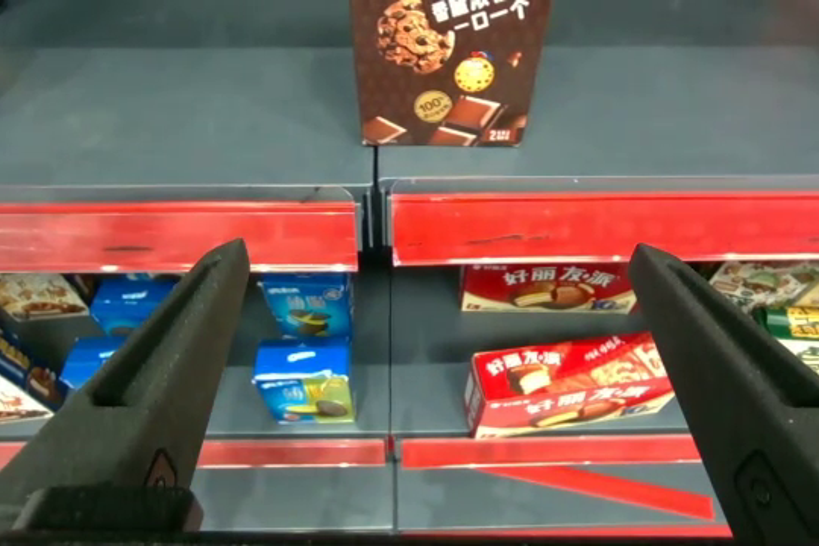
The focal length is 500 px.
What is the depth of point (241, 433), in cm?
59.4
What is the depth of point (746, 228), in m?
0.304
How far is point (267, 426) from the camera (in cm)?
59.9
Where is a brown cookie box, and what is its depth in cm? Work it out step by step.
Pixel: (446, 69)
Opposite edges: (357, 72), (536, 72)
Size in pixels = 536 - 357 = 179 px
Actual size ≈ 9.6 cm
Distance = focal length * actual size / size in pixels = 500 * 9.6 / 179 = 26.8 cm
